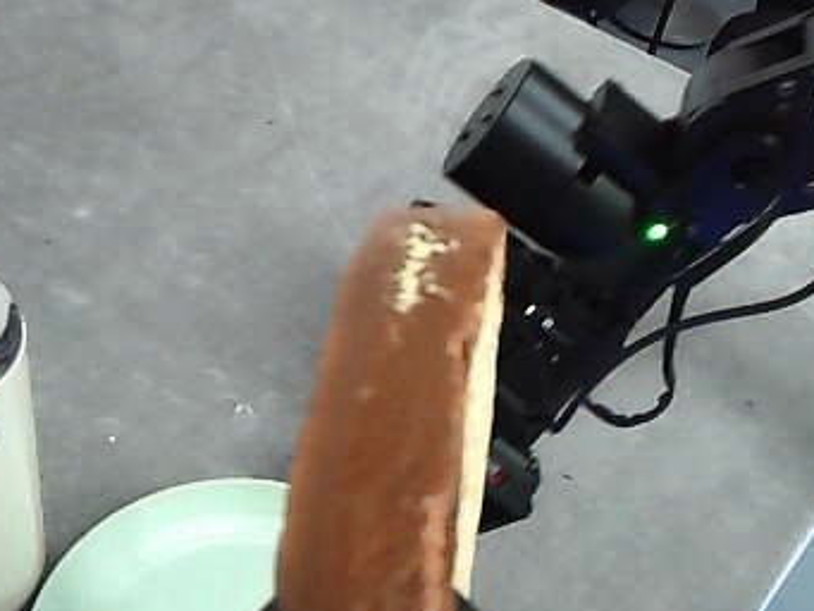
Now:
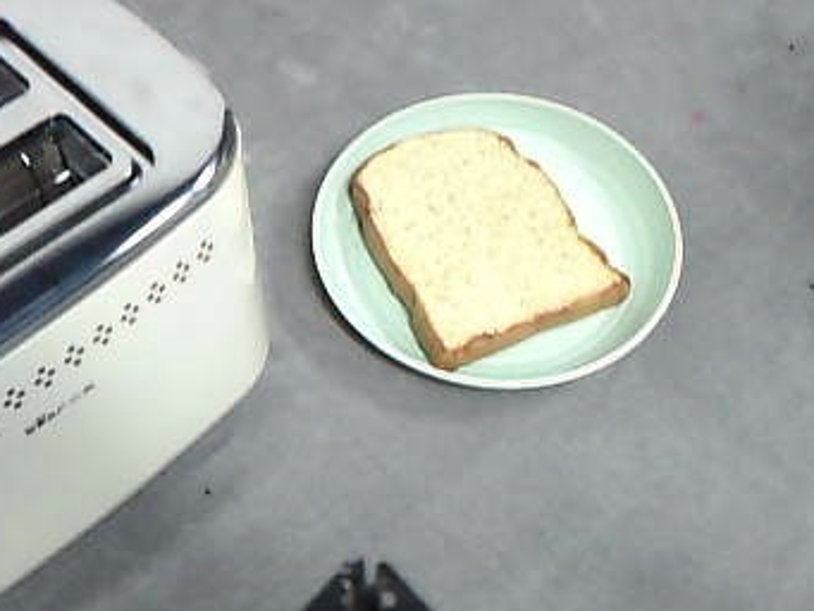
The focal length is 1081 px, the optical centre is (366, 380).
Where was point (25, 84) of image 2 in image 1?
out of view
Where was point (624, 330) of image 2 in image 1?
hidden
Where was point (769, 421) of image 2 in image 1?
[545, 601]
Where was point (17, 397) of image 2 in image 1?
out of view
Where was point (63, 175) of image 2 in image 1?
out of view
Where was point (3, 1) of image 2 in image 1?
out of view
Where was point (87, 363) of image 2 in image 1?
out of view
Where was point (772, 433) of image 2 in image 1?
out of view
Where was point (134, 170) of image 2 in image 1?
out of view
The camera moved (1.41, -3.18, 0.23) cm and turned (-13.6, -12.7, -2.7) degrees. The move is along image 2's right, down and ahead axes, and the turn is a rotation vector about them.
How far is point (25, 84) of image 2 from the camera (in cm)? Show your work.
Same point in image 1: out of view, so can't triangulate
Depth ~ 43.4 cm
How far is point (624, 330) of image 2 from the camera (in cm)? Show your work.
Same point in image 1: hidden, so can't triangulate
Depth ~ 58.2 cm
